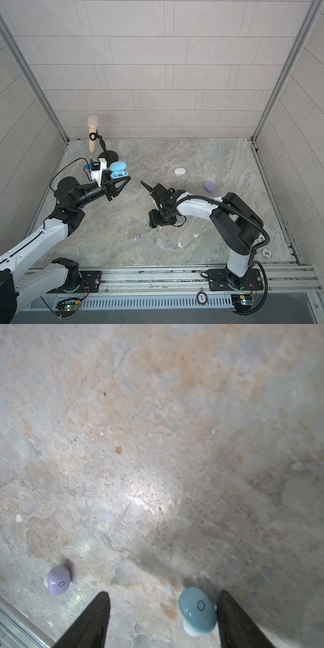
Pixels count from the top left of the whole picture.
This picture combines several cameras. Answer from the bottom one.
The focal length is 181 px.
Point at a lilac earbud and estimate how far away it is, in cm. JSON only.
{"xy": [59, 580], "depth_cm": 13.3}
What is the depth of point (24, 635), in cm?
22.0
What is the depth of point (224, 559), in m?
0.088
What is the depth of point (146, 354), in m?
0.075
